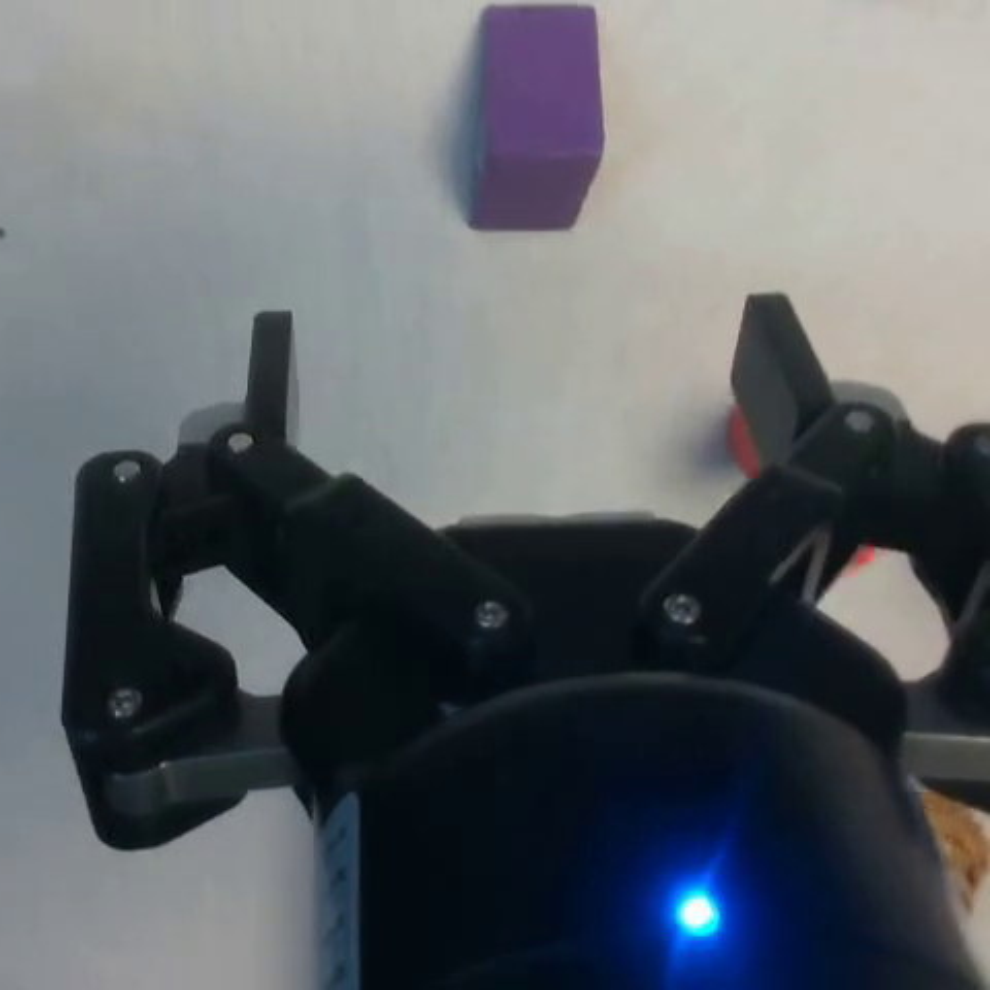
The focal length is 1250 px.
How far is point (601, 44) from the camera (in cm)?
32.6
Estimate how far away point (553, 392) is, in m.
0.380
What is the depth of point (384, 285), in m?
0.362
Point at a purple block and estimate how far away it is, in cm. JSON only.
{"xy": [543, 118], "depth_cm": 30.7}
